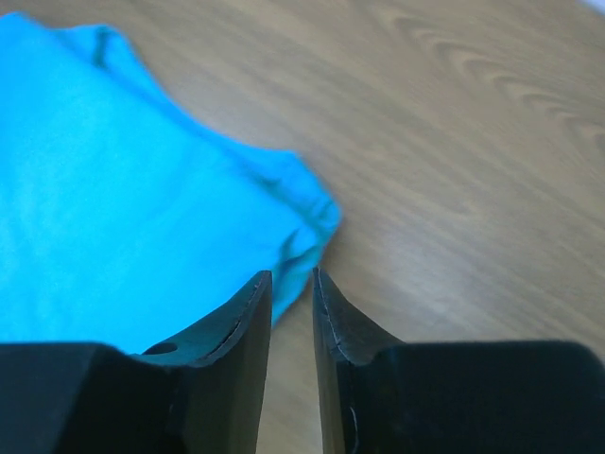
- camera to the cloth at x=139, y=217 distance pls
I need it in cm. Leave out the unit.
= 23.1
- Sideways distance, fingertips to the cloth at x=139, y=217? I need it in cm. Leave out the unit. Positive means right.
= -9.7
